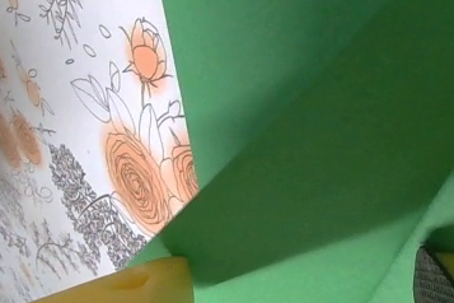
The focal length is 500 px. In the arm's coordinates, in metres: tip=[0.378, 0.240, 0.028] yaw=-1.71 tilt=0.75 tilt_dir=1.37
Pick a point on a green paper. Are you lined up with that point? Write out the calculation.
Green paper: at (291, 237)
Spot straight below the gripper: (308, 276)
Gap right in the image ≈ -0.001 m
Gap up in the image ≈ 0.010 m
Image right, in the arm's axes = (cos(yaw), sin(yaw)) = (cos(-1.71), sin(-1.71)) = (-0.139, -0.990)
Image up, in the arm's axes = (-sin(yaw), cos(yaw)) = (0.990, -0.139)
Move = gap right × image right + gap up × image up = -0.001 × (-0.139, -0.990) + 0.010 × (0.990, -0.139) = (0.010, 0.000) m
Target = tip + move = (0.378, 0.240) + (0.010, 0.000) = (0.388, 0.240) m
Length of the move = √(0.010² + 0.000²) = 0.010 m
Lined up (within 0.02 m)? 0.010 < 0.02, so yes
